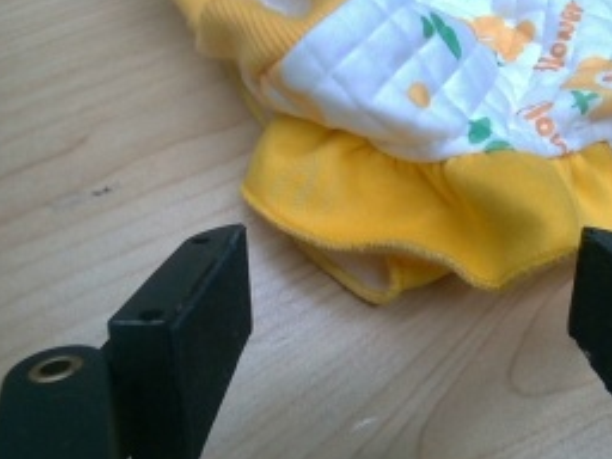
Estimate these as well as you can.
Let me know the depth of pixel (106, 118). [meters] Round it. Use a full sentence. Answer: From where the picture was taken, pixel (106, 118) is about 0.17 m away.
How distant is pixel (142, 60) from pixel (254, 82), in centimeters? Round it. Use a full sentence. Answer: Measured in 3D, the distance from pixel (254, 82) to pixel (142, 60) is 6 cm.
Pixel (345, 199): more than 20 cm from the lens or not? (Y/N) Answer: N.
